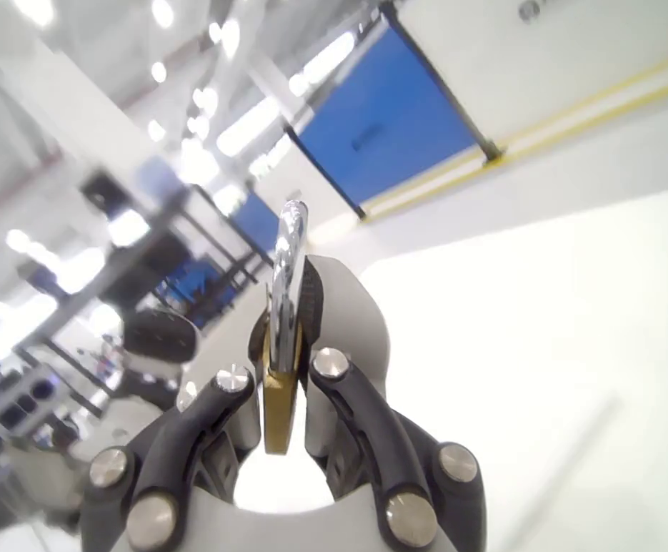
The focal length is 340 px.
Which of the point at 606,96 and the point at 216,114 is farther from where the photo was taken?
the point at 216,114

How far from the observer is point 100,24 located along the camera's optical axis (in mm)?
3141

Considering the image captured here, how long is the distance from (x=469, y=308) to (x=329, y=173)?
3.572 meters

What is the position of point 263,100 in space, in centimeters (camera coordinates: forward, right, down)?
(559.3, -116.1, -286.9)

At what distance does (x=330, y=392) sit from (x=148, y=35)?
505.5 centimetres

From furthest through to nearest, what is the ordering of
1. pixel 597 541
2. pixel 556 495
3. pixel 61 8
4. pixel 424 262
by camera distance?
pixel 61 8 > pixel 424 262 > pixel 556 495 > pixel 597 541

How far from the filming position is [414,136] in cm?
276.8

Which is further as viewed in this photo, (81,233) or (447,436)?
(81,233)

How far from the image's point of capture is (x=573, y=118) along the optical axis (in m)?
1.947

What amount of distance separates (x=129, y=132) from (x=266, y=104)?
137.18 inches

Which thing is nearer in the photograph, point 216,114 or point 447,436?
point 447,436

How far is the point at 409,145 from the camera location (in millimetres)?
2864

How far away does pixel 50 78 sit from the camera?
88.67 inches

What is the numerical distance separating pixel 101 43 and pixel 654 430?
15.742 ft

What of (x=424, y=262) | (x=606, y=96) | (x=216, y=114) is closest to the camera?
(x=424, y=262)

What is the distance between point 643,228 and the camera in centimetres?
32.7

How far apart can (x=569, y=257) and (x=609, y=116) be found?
73.04 inches

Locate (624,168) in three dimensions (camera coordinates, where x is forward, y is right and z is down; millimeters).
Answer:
(1408, 1120, -414)

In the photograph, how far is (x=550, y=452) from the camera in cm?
23.9

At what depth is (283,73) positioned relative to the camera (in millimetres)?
5549

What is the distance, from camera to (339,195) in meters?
4.174

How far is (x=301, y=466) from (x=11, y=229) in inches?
211.69

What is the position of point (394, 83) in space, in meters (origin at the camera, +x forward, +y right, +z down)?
(2.508, 0.419, -1.356)
